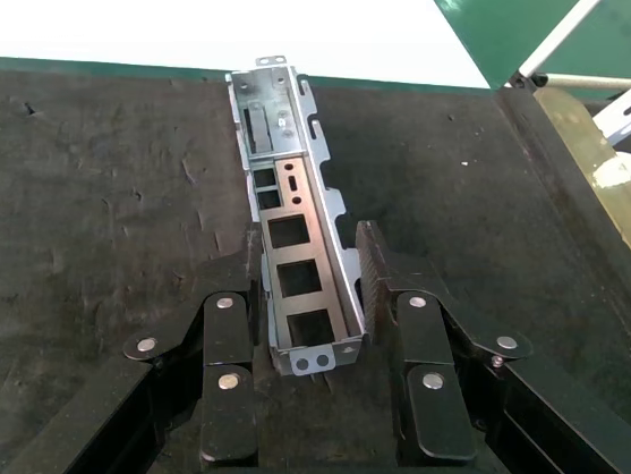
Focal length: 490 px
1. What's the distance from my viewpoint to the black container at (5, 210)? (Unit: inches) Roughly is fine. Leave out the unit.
7
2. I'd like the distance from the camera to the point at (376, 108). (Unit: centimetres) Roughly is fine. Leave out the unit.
26
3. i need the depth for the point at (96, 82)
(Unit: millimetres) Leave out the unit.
203
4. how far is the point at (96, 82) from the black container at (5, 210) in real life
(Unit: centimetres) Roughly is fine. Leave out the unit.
7
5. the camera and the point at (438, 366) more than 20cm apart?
no
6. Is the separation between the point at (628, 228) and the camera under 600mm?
yes
